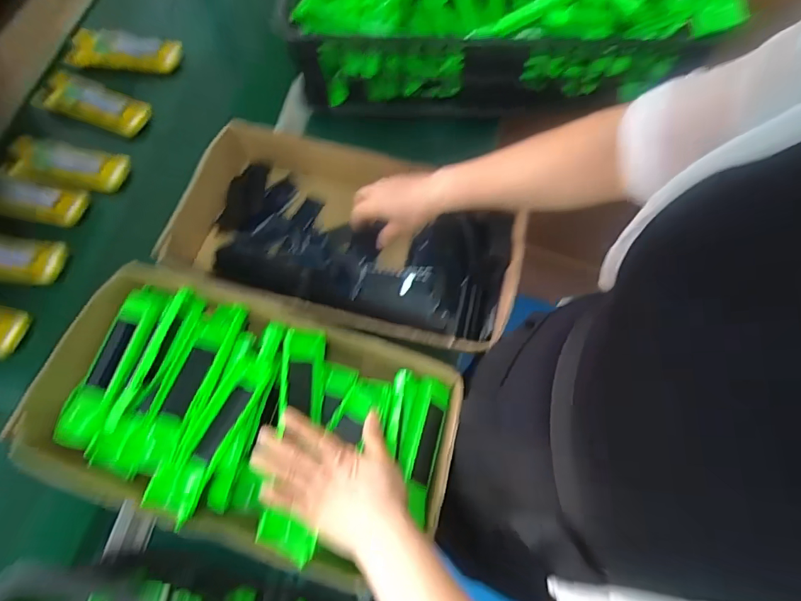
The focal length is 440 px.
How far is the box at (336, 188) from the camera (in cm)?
56.5
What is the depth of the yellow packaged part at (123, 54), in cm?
71.6
